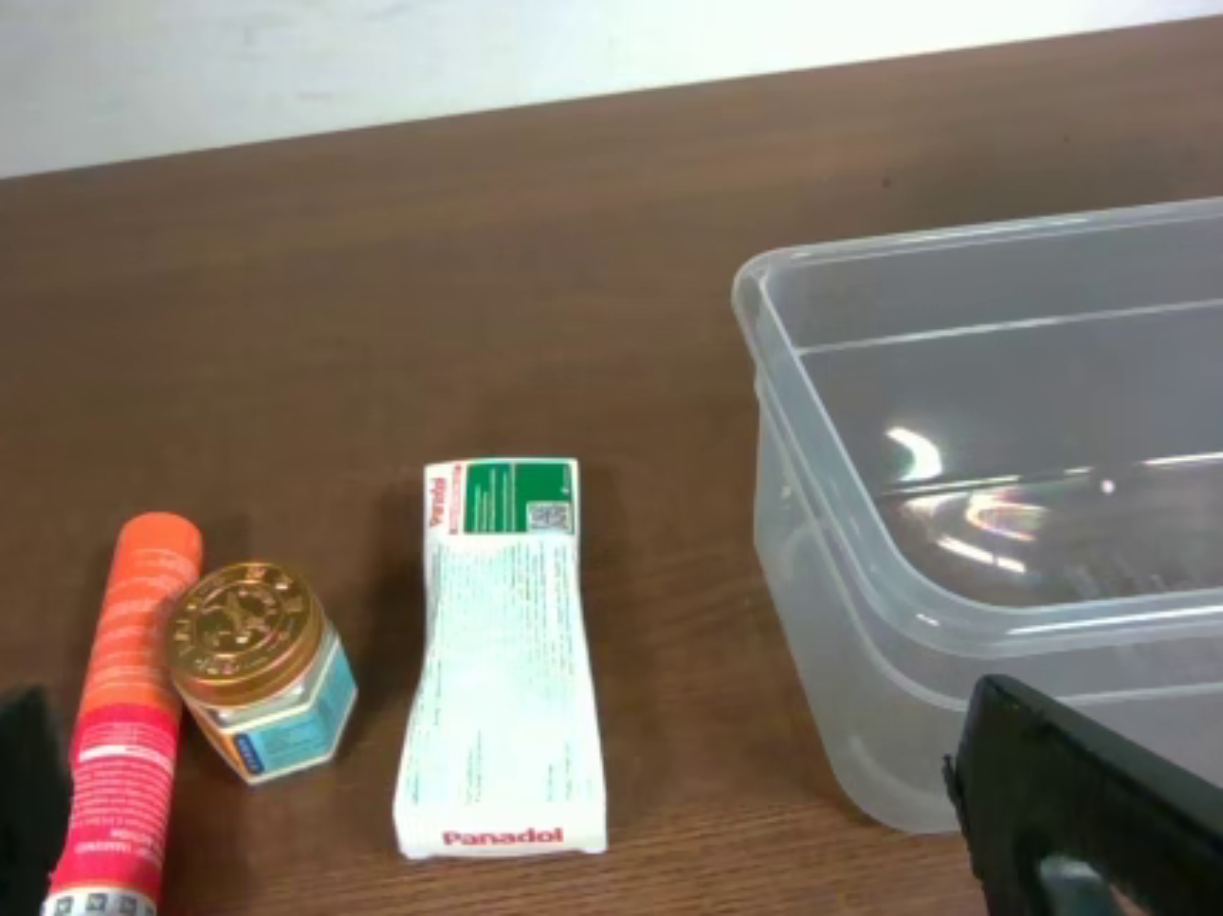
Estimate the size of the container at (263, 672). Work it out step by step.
Actual size: about 5.9 cm
Edge pixels: (214, 576), (309, 767)
Size in pixels = sqrt((309 - 214)^2 + (767 - 576)^2) = 213 px
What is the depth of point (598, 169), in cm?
52.0
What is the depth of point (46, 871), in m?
0.09
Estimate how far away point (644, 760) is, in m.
0.25
